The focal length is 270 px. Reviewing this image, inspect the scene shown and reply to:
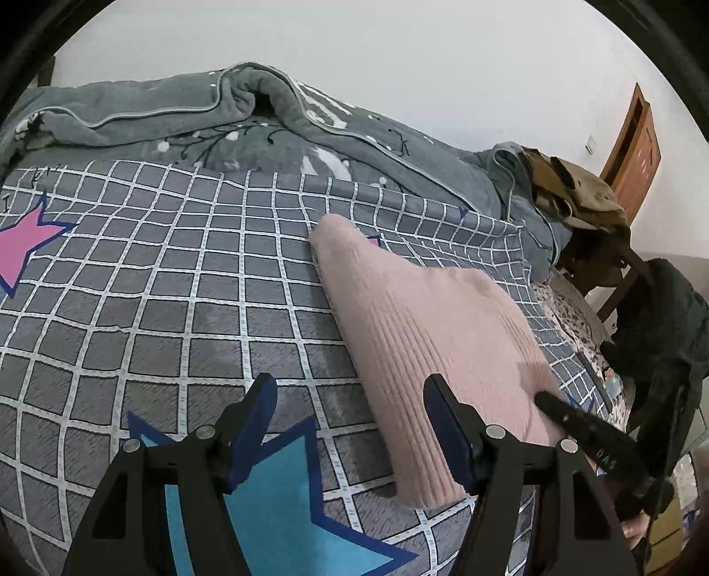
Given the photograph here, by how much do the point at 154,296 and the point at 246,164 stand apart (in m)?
0.267

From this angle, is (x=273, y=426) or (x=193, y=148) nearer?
(x=273, y=426)

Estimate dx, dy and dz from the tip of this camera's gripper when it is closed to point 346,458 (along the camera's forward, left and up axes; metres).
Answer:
(0.016, 0.002, -0.056)

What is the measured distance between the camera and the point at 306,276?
27.5 cm

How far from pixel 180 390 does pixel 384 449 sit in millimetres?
134

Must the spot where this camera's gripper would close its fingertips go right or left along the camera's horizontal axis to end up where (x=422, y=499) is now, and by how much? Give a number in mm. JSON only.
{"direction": "right", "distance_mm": 37}

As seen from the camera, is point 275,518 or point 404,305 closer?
point 275,518

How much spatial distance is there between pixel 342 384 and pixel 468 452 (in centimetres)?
13.1

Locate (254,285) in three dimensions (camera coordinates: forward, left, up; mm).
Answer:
(238, 88, 21)

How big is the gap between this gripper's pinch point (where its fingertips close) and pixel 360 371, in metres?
0.052

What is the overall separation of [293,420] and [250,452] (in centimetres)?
8.0

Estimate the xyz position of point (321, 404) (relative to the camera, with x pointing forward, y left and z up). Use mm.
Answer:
(172, 19, -63)

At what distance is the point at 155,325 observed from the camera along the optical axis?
0.528 ft

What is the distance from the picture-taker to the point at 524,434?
149 millimetres

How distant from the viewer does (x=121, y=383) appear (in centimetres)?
11.9

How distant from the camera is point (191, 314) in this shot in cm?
18.4

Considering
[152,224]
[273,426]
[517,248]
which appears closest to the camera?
[273,426]

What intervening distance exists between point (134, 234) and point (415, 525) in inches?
13.89

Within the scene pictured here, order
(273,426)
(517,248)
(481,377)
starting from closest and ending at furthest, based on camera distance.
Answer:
(273,426) → (481,377) → (517,248)

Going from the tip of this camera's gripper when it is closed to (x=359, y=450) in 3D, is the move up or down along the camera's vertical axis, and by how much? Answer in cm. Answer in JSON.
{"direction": "down", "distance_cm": 5.4}

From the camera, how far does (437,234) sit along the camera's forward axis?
1.598 ft

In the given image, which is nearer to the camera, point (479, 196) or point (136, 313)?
point (136, 313)

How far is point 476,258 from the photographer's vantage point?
1.736 feet

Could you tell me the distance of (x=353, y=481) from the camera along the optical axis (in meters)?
0.136

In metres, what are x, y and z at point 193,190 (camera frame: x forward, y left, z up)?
(0.305, 0.216, 0.163)

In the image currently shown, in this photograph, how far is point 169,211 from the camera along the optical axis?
269 mm

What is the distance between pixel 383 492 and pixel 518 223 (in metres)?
0.631
